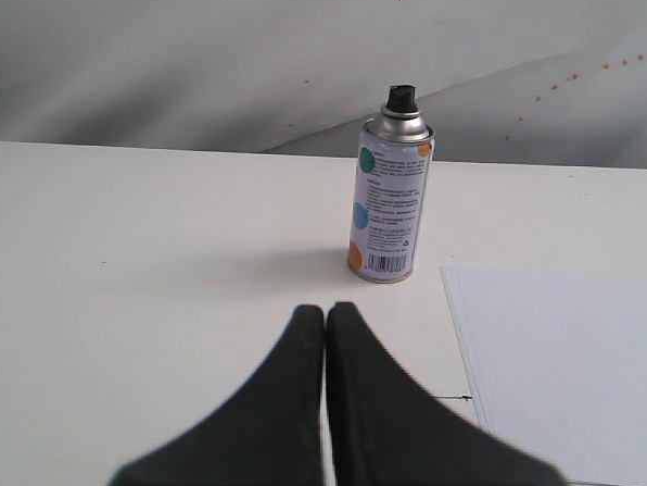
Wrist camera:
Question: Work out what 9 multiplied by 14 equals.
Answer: 9 multiplied by 14 equals 126.

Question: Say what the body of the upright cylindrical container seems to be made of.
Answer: Metal

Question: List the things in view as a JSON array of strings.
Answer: ["spray can", "white tabletop", "flat white sheet or panel", "dark gripper fingers", "grey backdrop"]

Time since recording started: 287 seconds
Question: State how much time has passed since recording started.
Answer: 287 seconds

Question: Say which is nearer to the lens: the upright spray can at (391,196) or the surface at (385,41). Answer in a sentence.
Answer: Out of the upright spray can at (391,196) and the surface at (385,41), closest to the camera is the upright spray can at (391,196).

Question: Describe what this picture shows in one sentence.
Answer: A spray can with a black nozzle stands on a white surface near a flat white sheet or panel, with dark gripper fingers in the foreground.

